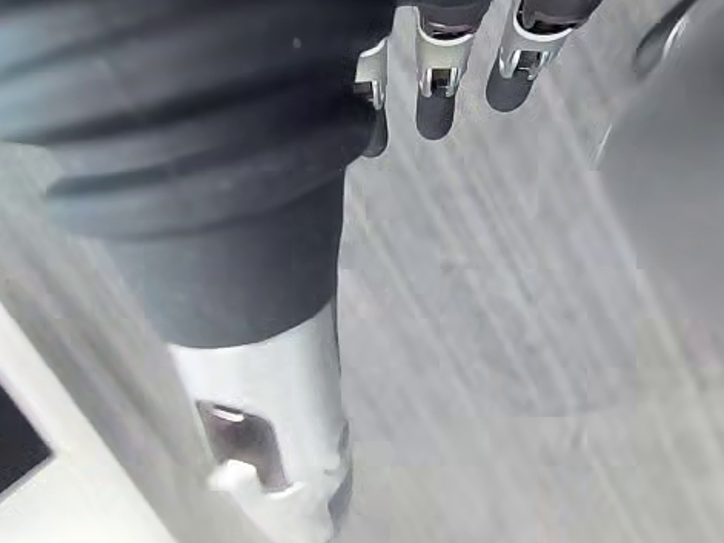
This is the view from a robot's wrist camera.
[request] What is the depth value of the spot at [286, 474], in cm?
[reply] 7.6 cm
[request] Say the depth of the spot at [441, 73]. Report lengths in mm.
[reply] 161 mm
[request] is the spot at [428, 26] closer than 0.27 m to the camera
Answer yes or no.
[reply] yes
